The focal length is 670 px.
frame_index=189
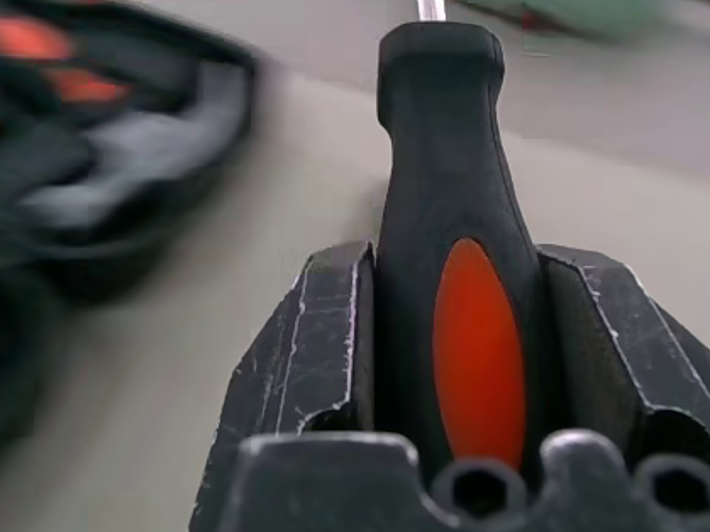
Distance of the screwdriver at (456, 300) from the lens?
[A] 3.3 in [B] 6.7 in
[A] 3.3 in
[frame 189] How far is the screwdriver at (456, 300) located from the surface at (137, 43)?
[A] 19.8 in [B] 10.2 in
[B] 10.2 in
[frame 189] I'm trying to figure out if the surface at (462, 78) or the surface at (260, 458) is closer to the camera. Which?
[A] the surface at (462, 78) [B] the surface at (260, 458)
[B] the surface at (260, 458)
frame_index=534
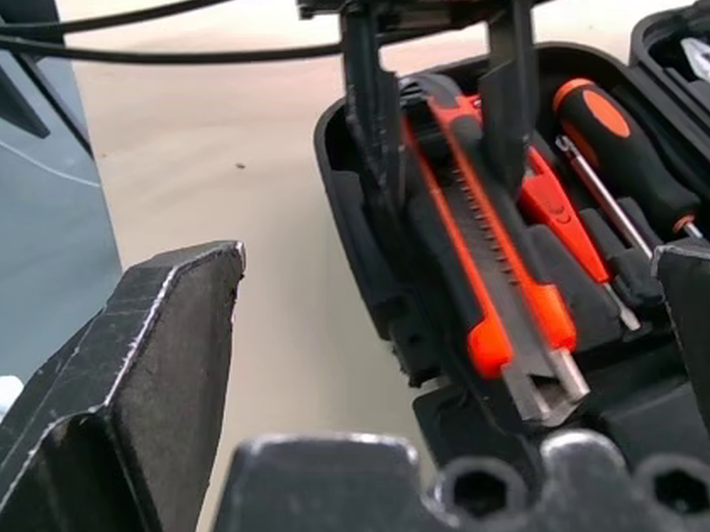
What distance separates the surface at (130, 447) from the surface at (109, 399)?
0.2 in
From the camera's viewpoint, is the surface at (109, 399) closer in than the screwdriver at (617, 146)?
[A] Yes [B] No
[A] Yes
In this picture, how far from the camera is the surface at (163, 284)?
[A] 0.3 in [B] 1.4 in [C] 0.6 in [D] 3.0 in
[D] 3.0 in
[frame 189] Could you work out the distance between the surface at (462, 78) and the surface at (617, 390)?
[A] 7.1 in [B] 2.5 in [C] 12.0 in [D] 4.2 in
[B] 2.5 in
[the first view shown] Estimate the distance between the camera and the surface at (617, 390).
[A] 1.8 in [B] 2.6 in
[B] 2.6 in
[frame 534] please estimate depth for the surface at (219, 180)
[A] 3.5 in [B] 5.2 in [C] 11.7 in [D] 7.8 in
[C] 11.7 in
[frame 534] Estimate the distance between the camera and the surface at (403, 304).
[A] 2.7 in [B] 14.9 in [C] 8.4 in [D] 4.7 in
[C] 8.4 in
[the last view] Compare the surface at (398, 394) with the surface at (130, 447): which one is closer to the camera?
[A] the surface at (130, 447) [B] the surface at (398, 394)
[A] the surface at (130, 447)
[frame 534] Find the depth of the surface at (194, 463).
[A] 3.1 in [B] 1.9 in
[A] 3.1 in
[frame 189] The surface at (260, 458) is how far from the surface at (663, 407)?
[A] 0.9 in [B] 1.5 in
[B] 1.5 in
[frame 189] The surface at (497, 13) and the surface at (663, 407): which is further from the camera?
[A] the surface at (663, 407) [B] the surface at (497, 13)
[B] the surface at (497, 13)
